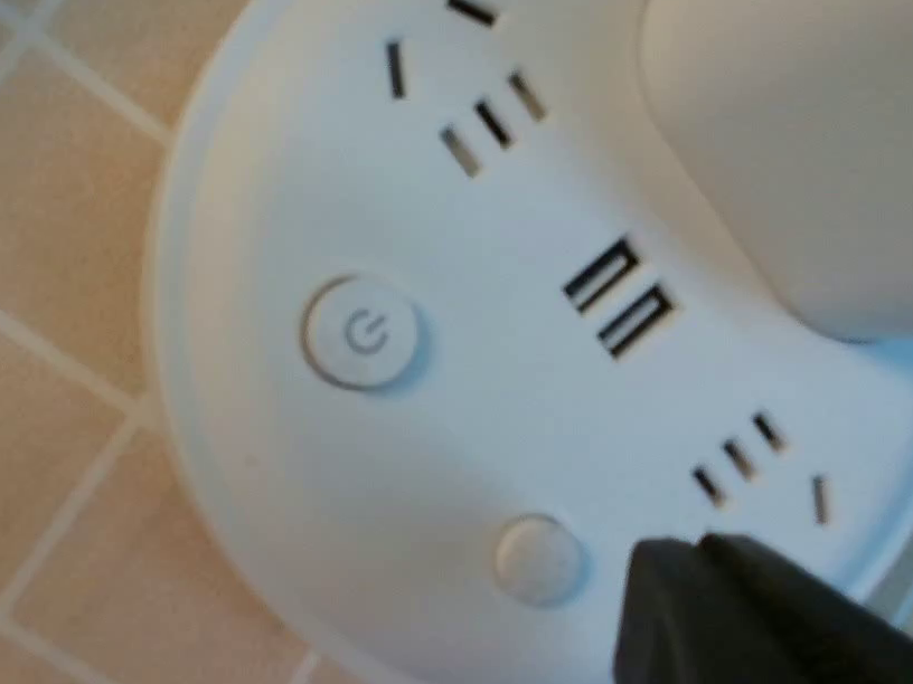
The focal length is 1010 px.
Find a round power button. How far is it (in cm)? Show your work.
Position in the image: (360, 326)
Opposite edges: (304, 326), (417, 340)
Span in the image = √((417 − 304)² + (340 − 326)²) = 114 px
True span ≈ 1.6 cm
Depth = focal length × true span ÷ span in the image = 1010 × 1.6 ÷ 114 = 14.2 cm
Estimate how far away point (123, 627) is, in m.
0.16
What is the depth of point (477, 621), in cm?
14.3
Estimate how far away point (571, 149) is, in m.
0.14
